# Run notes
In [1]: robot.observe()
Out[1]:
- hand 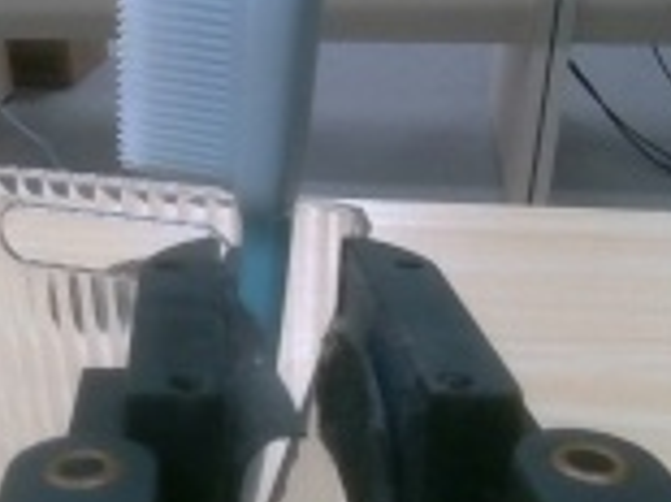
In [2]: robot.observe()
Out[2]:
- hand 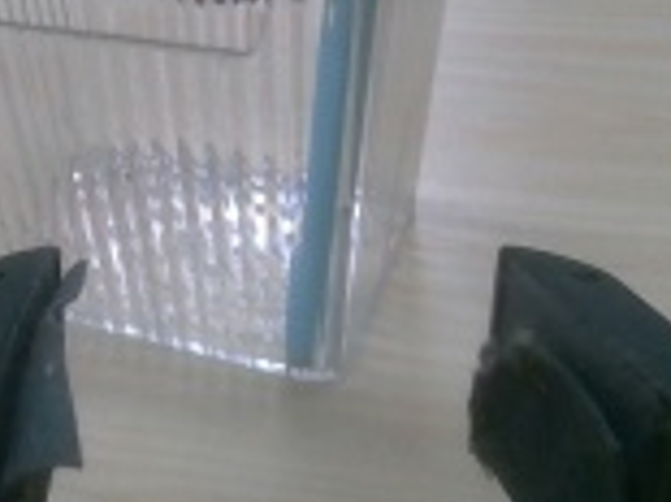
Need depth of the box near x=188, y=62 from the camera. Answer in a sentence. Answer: It's roughly 0.170 m from the lens.
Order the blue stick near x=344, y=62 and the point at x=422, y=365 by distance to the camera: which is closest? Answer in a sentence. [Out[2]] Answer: I'd say the blue stick near x=344, y=62.
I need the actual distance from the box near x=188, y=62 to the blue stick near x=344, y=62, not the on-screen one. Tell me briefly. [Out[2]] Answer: Roughly 0.029 m in a straight line.
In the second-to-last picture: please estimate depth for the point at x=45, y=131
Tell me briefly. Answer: Somewhere near 1.976 m.
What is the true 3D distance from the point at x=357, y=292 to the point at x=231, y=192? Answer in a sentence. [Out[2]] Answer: It's about 0.044 m.
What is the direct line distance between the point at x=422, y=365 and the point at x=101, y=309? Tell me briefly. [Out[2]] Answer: Looks like 0.079 m.
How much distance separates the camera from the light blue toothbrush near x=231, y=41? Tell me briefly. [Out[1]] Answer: About 0.090 m.
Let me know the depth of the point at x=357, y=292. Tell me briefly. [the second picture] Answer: 0.216 m or so.
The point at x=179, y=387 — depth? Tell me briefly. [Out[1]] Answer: About 0.077 m from the camera.
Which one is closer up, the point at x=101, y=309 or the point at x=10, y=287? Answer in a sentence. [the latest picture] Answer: The point at x=10, y=287 is nearer.
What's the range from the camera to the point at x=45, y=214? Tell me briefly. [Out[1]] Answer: Close to 0.199 m.
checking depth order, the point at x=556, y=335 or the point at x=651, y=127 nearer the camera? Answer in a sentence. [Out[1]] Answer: The point at x=556, y=335 is nearer the lens.
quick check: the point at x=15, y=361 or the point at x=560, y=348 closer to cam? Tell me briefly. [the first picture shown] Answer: Looks like the point at x=15, y=361.
